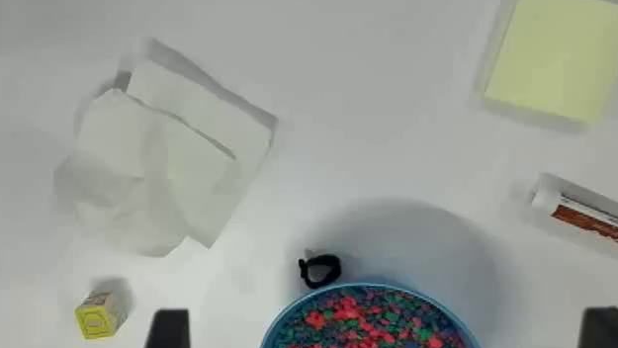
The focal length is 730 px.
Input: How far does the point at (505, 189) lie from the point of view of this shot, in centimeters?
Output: 55.6 centimeters.
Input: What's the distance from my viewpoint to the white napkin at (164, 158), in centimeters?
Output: 58.8 centimeters.
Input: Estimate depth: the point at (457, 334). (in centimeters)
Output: 56.3 centimeters.
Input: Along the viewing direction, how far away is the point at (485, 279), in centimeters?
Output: 58.4 centimeters.
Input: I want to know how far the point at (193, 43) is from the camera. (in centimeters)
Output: 55.9 centimeters.
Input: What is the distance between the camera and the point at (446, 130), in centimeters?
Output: 54.9 centimeters.
